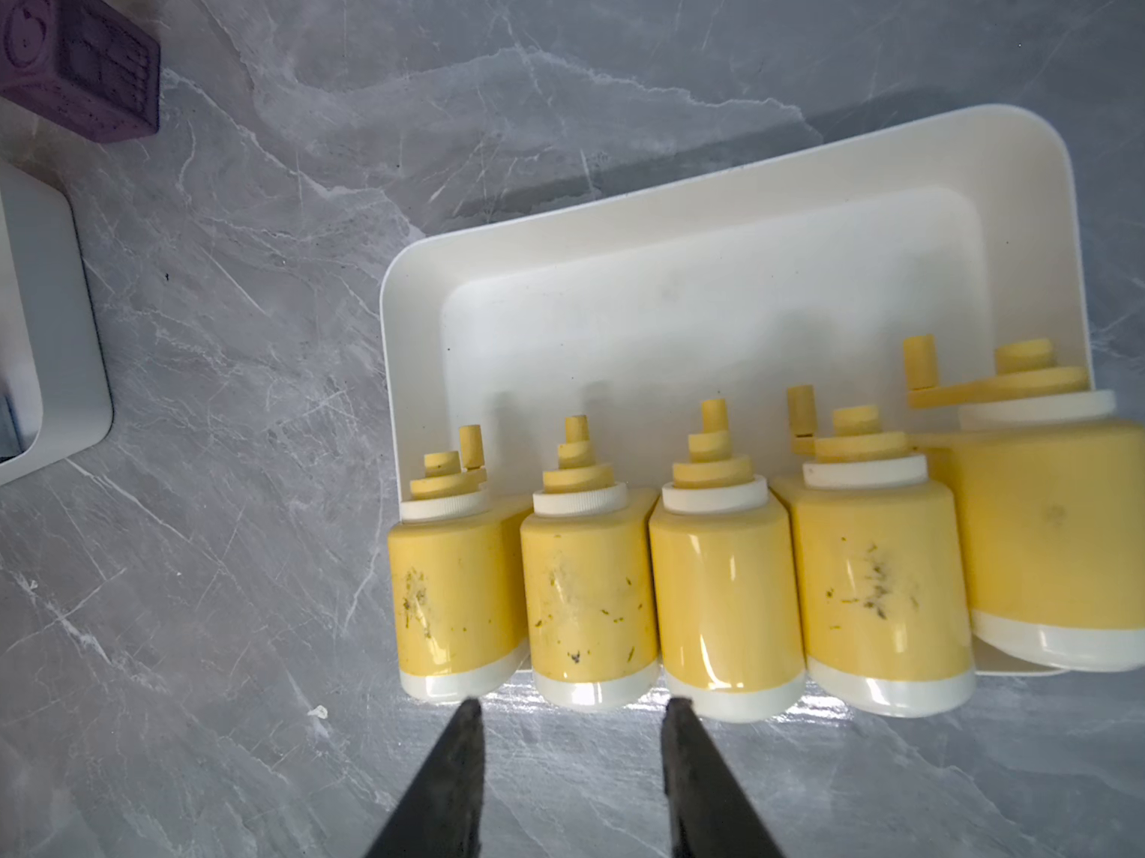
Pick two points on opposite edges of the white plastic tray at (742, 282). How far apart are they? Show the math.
Real span ≈ 27.1 cm
Opposite edges: (391, 407), (1078, 241)
Span in the image = √((1078 − 391)² + (407 − 241)²) = 707 px
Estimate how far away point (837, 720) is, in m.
0.228
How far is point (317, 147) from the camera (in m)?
0.299
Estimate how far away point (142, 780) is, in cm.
33.7
